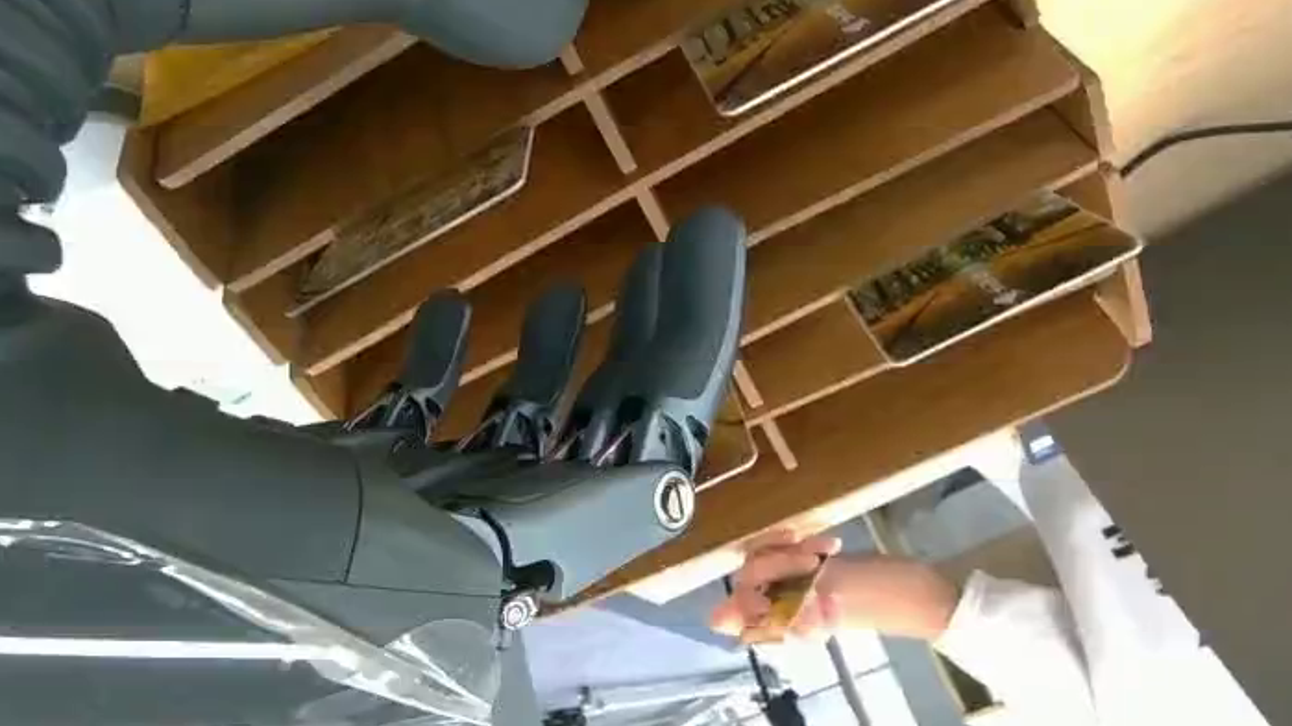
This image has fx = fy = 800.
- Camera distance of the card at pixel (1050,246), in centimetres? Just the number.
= 17.8
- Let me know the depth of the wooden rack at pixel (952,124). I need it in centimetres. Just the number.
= 18.6
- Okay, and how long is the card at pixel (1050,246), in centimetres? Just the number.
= 5.5
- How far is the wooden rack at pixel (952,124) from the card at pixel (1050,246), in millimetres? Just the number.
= 35
